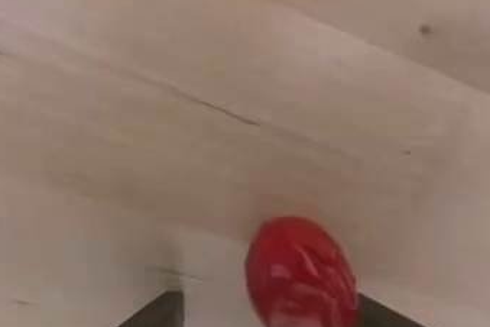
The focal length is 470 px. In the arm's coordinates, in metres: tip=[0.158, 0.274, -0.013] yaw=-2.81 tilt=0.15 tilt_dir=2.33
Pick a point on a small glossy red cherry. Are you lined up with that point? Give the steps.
Small glossy red cherry: at (301, 281)
Where the gripper would land: (267, 306)
Error right in the image ~ 0.004 m
Error up in the image ~ 0.017 m
Image right, in the arm's axes = (cos(yaw), sin(yaw)) = (cos(-2.81), sin(-2.81)) = (-0.946, -0.326)
Image up, in the arm's axes = (-sin(yaw), cos(yaw)) = (0.326, -0.946)
Move = error right * image right + error up * image up = 0.004 * (-0.946, -0.326) + 0.017 * (0.326, -0.946) = (0.002, -0.017) m
Target = tip + move = (0.158, 0.274) + (0.002, -0.017) = (0.160, 0.257) m
Length of the move = sqrt(0.002**2 + (-0.017)**2) = 0.017 m
Lined up (within 0.02 m)? 0.017 < 0.02, so yes
